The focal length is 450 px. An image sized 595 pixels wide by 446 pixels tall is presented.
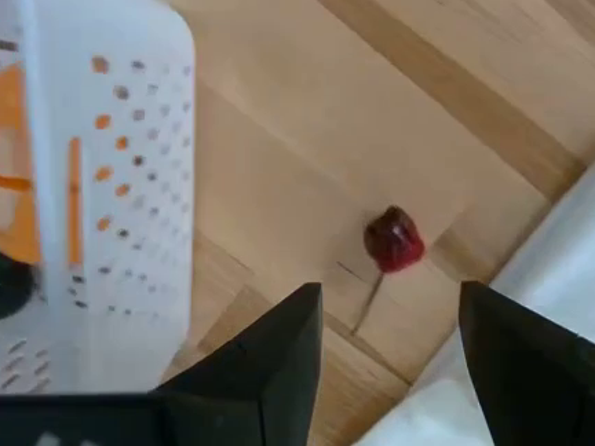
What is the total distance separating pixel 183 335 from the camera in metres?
0.179

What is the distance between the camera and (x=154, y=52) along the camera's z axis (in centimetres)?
11.9

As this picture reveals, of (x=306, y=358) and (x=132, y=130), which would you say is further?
(x=132, y=130)

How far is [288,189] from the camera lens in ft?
0.529

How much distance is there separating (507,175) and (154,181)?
0.366 feet

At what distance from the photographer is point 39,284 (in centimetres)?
18.9

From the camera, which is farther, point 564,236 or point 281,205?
point 281,205

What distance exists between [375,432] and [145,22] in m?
0.159

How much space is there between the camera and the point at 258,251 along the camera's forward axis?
0.171 m

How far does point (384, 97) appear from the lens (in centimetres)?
14.6

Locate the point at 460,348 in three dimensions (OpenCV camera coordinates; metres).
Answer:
(0.060, 0.046, 0.157)

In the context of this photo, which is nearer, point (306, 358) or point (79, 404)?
point (79, 404)

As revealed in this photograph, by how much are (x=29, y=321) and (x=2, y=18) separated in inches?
4.41

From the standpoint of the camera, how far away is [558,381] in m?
0.059

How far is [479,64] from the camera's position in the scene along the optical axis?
137mm

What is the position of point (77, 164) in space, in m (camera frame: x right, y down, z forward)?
(-0.039, -0.011, 0.086)

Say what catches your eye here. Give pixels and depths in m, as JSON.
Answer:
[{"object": "dark-red cherry", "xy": [393, 241], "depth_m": 0.142}]

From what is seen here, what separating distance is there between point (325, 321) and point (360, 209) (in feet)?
0.155
